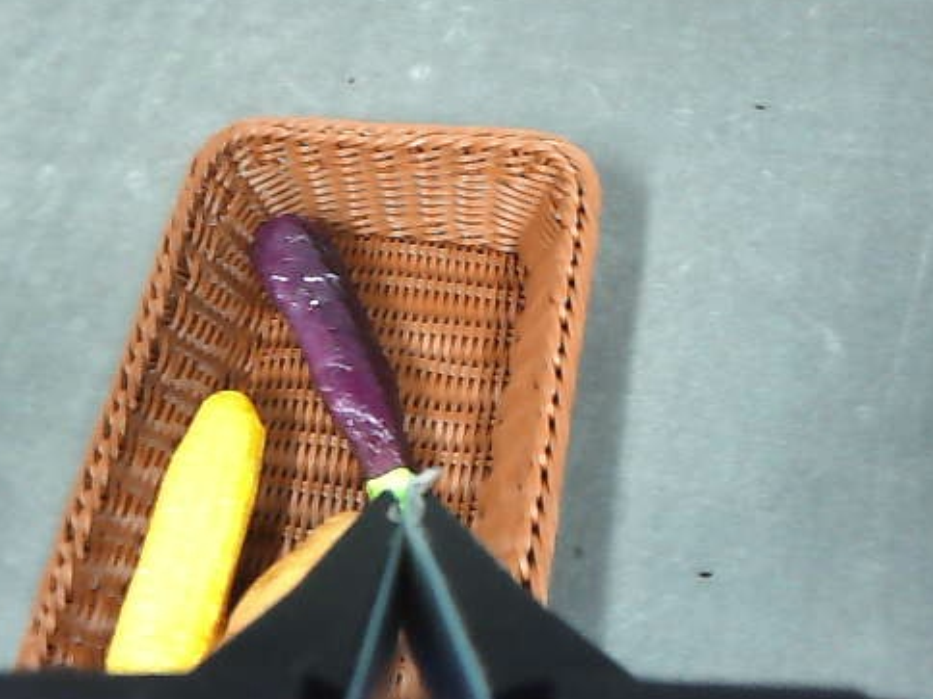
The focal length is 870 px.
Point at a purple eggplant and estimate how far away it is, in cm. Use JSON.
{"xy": [299, 266], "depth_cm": 39.4}
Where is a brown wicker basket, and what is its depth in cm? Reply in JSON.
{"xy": [463, 228], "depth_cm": 42.9}
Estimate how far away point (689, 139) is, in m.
0.453
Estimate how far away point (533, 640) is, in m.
0.085
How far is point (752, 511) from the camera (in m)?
0.374
